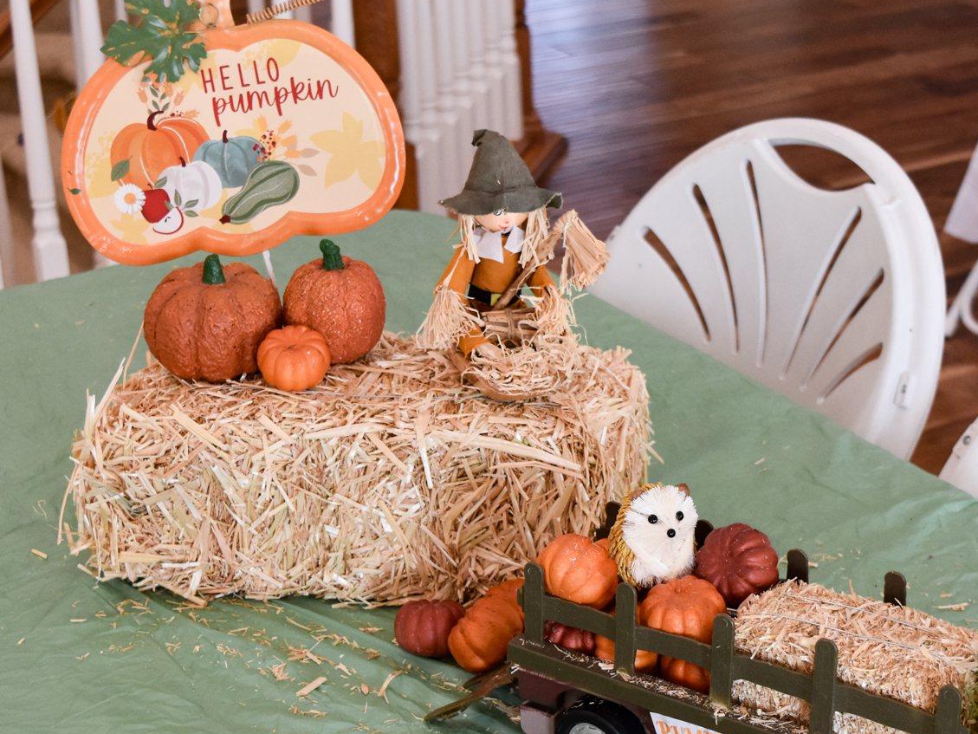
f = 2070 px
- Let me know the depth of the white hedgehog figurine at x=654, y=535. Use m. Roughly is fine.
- about 1.3 meters
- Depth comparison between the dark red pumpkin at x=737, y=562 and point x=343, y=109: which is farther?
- point x=343, y=109
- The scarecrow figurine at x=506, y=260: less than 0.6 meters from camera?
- no
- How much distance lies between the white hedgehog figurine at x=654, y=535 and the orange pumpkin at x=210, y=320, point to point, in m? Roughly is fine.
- about 0.4 meters
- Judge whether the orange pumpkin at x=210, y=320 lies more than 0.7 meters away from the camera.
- yes
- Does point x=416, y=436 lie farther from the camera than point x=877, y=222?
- no
